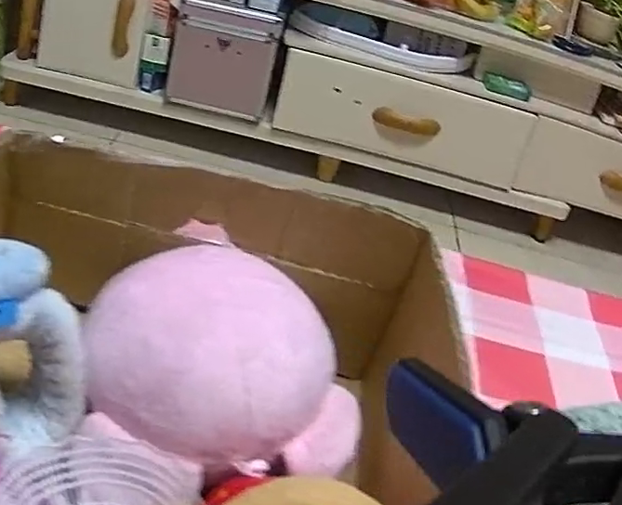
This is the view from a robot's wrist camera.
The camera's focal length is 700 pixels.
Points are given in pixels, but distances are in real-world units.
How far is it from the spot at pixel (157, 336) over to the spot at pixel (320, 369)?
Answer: 61 mm.
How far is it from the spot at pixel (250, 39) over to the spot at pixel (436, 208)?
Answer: 482 mm.
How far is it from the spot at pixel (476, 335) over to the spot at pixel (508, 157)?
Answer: 961 mm.
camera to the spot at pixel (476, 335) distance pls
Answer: 405 mm.
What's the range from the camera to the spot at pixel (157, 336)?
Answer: 233 mm.
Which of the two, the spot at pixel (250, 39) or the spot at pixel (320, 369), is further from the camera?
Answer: The spot at pixel (250, 39).
